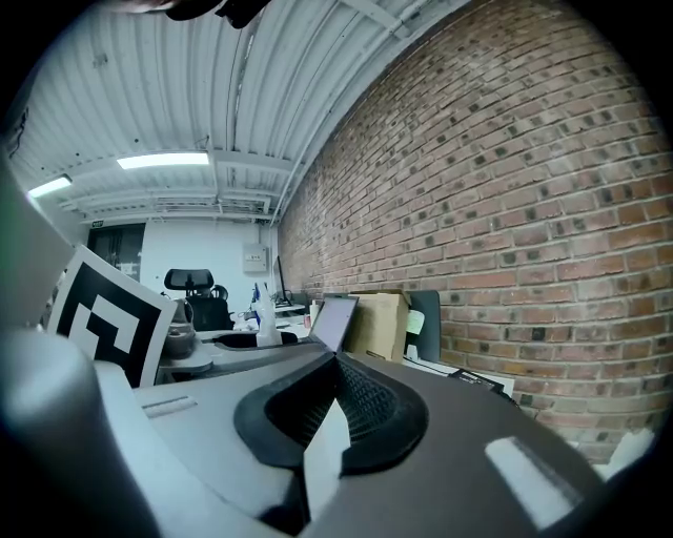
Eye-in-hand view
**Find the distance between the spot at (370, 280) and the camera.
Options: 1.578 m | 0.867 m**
0.867 m

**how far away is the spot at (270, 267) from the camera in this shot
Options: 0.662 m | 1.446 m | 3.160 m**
3.160 m

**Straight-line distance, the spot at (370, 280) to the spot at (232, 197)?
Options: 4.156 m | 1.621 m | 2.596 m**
2.596 m

